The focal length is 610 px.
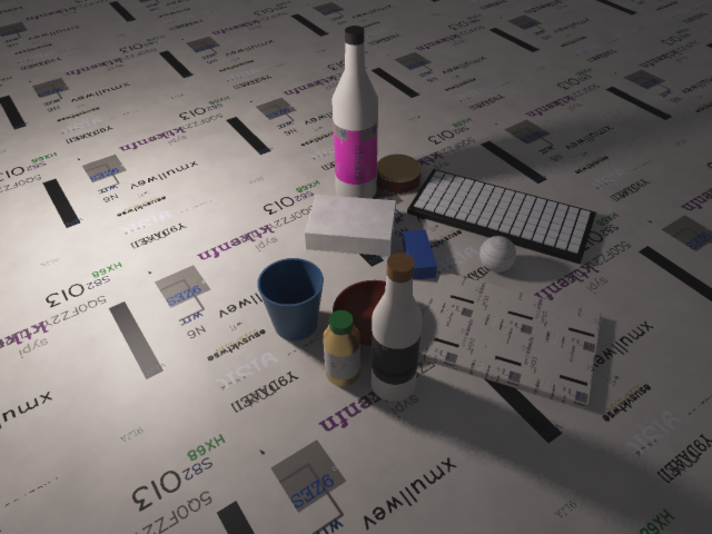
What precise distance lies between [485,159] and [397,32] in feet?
1.922

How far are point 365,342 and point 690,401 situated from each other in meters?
0.436

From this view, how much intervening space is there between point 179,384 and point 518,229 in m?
0.591

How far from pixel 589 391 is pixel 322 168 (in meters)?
0.634

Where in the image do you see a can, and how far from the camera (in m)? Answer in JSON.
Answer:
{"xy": [398, 174], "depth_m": 1.100}

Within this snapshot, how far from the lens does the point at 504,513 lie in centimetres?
70.0

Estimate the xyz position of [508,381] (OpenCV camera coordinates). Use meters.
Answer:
(0.205, 0.153, 0.815)

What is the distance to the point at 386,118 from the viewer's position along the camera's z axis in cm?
129.7

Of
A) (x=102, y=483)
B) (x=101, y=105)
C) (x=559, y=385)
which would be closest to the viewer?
(x=102, y=483)

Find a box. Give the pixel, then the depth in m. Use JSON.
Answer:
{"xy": [350, 225], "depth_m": 0.999}

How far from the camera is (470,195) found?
1.084 metres

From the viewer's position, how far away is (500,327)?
34.57 inches

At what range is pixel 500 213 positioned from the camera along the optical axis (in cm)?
104.9

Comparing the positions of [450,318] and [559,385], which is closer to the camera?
[559,385]

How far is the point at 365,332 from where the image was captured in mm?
884

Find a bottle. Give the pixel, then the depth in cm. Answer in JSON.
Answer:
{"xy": [355, 122], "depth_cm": 98.3}

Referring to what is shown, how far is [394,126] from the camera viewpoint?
1.276 m

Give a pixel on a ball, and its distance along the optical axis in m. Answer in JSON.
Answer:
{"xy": [497, 254], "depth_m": 0.934}

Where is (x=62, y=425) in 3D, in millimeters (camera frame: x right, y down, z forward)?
(-379, 205, 785)

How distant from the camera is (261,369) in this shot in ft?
2.768
